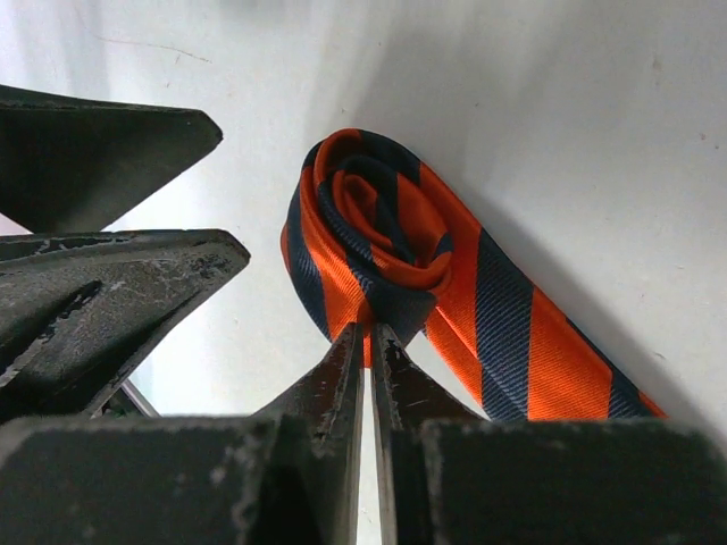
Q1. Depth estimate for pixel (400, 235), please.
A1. Looks like 14.6 centimetres.

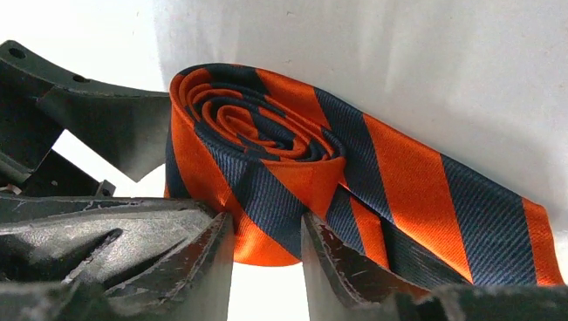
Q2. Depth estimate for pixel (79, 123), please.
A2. Looks like 20.3 centimetres.

